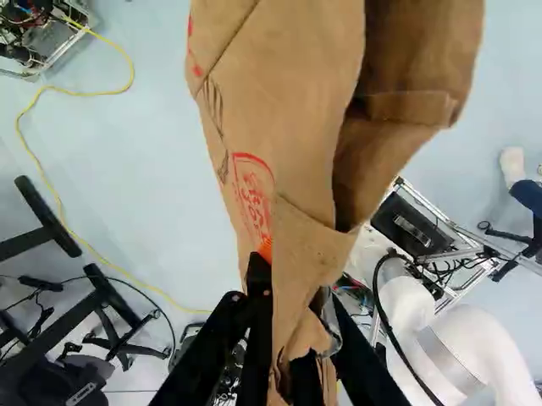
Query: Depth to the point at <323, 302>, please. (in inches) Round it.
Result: It's roughly 5 inches from the lens.
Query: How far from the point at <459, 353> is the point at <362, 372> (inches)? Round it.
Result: Looks like 16 inches.
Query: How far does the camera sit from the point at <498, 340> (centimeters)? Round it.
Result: It's roughly 31 centimeters from the lens.
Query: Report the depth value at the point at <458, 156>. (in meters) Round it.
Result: Its depth is about 1.10 meters.
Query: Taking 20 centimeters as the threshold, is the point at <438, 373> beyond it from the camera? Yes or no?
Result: Yes.
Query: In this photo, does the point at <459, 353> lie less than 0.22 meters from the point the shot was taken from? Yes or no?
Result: No.
